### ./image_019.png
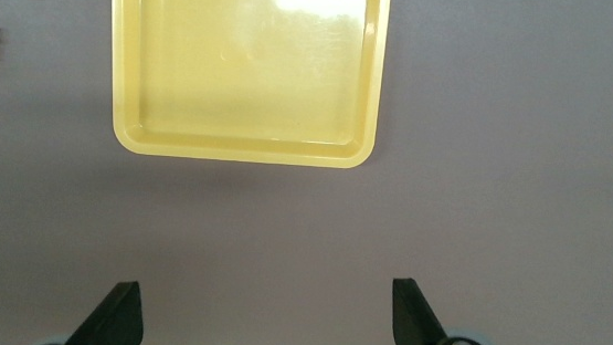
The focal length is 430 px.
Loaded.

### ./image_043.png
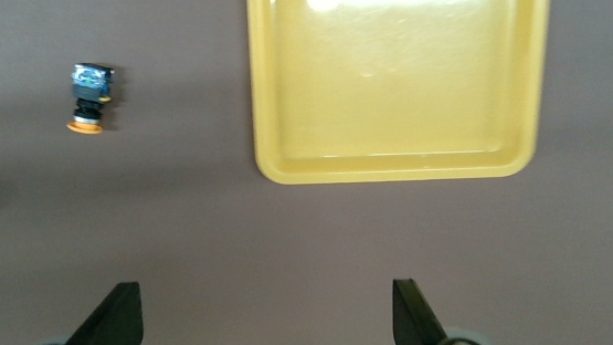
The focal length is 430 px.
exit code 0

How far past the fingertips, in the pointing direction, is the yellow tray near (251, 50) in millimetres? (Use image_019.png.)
396
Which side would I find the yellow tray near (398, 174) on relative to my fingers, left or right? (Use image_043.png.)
right
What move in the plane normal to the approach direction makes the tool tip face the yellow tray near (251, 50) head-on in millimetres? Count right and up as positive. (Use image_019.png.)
(-41, 117)
